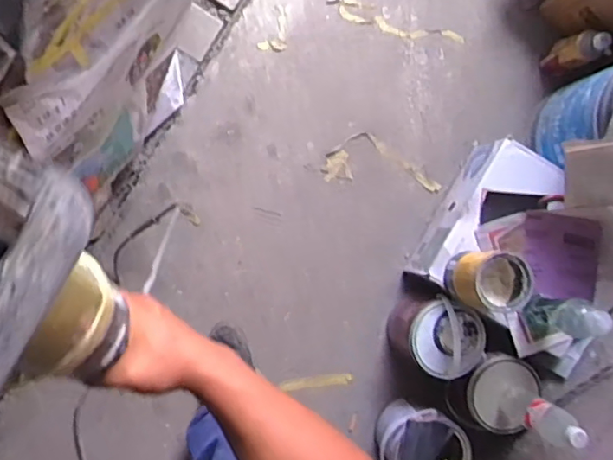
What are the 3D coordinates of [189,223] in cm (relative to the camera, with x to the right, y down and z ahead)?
(-25.1, -1.4, 122.8)

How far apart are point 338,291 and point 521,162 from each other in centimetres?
49.0

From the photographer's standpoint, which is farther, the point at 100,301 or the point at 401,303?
the point at 401,303

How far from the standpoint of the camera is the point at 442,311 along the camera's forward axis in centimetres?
114.9

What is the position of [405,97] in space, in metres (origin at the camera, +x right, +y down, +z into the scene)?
(0.234, -0.314, 1.353)

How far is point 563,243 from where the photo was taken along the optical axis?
1139 millimetres

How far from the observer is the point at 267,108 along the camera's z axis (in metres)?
1.275

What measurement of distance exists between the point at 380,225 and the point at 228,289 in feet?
1.252

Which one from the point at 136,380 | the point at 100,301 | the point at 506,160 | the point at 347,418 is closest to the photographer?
the point at 100,301

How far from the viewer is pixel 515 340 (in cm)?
121.1

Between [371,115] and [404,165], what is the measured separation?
141 millimetres

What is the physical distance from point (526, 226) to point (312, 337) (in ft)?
1.708

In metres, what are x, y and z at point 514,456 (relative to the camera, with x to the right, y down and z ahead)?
(0.450, 0.489, 1.238)

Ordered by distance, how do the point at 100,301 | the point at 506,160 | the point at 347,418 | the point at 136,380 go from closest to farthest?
the point at 100,301
the point at 136,380
the point at 506,160
the point at 347,418

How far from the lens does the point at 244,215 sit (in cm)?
126.5

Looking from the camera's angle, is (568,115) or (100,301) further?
(568,115)

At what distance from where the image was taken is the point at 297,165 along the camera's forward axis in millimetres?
1300

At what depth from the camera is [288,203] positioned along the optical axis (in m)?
1.296

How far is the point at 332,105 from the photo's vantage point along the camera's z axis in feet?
4.290

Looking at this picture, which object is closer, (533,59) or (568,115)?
(568,115)

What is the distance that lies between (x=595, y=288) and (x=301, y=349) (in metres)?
0.634

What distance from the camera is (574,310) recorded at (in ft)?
3.355

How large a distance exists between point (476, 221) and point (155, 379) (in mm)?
888
